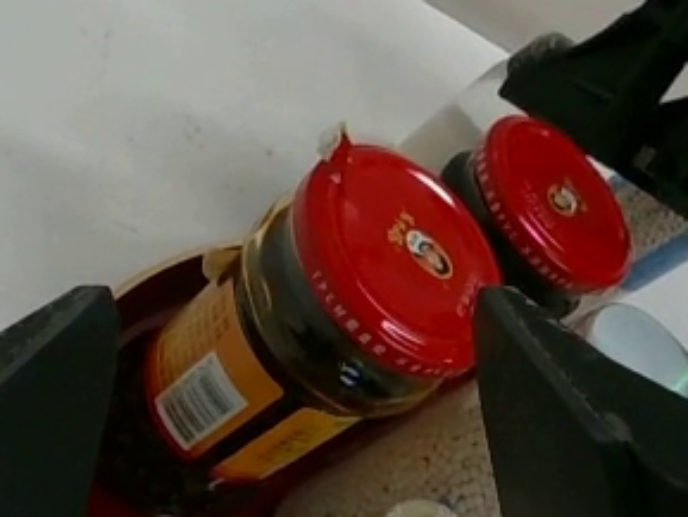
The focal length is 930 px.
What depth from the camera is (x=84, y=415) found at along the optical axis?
13.2cm

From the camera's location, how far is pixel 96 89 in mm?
392

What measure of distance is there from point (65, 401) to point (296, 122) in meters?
0.357

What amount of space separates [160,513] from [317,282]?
12.3cm

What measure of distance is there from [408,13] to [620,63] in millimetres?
239

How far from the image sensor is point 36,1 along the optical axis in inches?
15.56

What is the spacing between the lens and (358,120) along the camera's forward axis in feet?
1.648

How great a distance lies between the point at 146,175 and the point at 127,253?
0.139ft

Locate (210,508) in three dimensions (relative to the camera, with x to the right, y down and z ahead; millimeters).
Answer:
(-43, 80, 302)

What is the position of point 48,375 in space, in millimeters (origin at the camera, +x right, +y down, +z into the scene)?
(-37, 14, 116)

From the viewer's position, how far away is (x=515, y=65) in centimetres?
43.7

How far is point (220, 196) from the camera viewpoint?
408 mm

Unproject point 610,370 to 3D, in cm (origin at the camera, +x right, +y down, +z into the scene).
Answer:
(3.0, 1.2, 10.5)

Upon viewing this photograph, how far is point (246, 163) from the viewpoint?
1.407 ft

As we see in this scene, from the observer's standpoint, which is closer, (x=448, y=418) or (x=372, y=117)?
(x=448, y=418)

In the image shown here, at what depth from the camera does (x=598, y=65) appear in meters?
0.394

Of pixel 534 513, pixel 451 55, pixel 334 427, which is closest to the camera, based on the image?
pixel 534 513

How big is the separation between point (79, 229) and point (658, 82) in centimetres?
23.7

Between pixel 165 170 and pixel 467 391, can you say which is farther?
pixel 165 170

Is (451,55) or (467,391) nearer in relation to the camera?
(467,391)

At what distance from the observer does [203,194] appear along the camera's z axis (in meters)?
0.402

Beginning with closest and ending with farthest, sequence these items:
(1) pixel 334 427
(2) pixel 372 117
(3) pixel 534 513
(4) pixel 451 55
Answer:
(3) pixel 534 513, (1) pixel 334 427, (2) pixel 372 117, (4) pixel 451 55

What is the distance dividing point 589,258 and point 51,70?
0.231m
